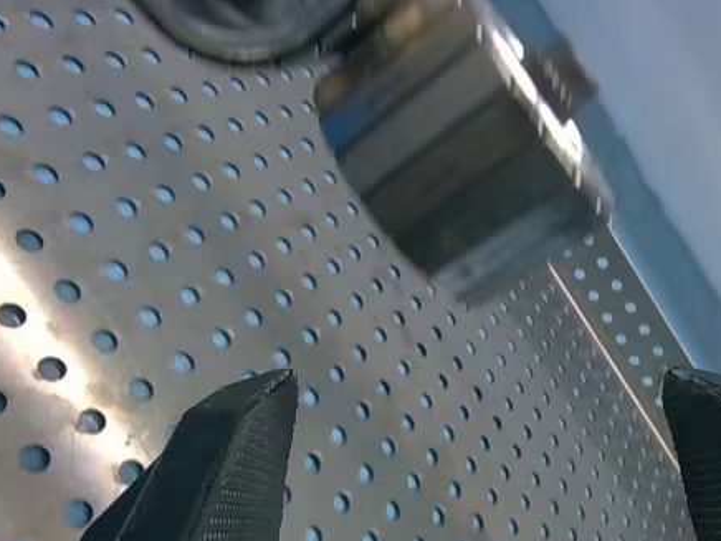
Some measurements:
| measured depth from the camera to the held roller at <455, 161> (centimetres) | 8.8 |
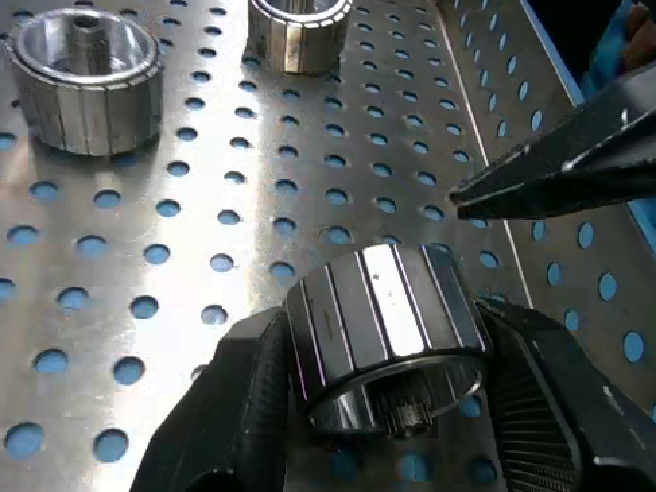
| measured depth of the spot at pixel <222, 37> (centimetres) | 19.8 |
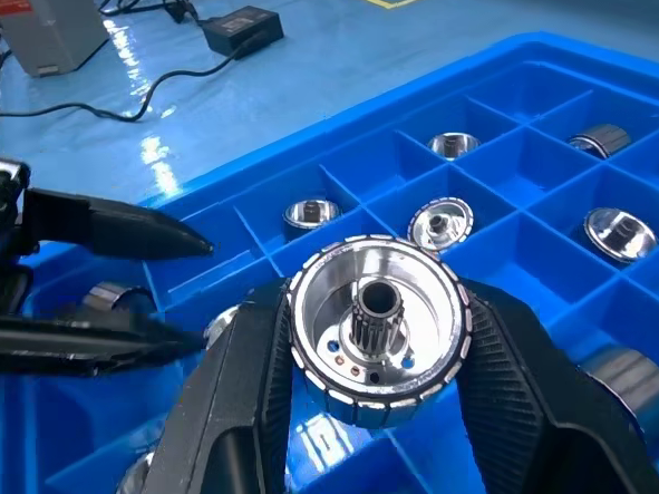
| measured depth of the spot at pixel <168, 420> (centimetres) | 6.1 |
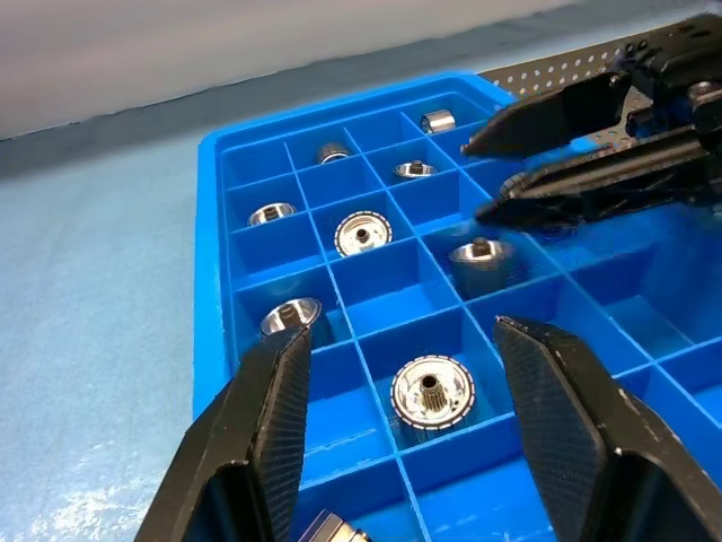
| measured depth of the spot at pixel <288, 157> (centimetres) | 36.4 |
